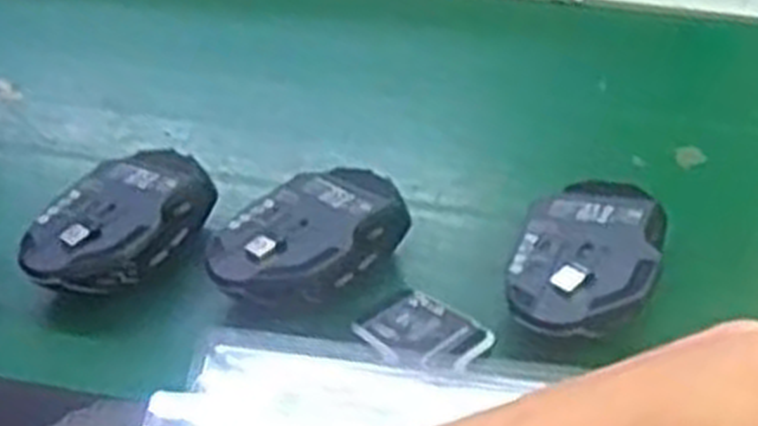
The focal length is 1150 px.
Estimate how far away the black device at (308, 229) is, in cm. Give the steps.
Edges: (223, 293), (393, 185)
Physical size ≈ 10.9 cm
Size in the image = √((393 - 223)² + (293 - 185)²) = 201 px
Depth = focal length × physical size / size in the image = 1150 × 10.9 / 201 = 62.4 cm
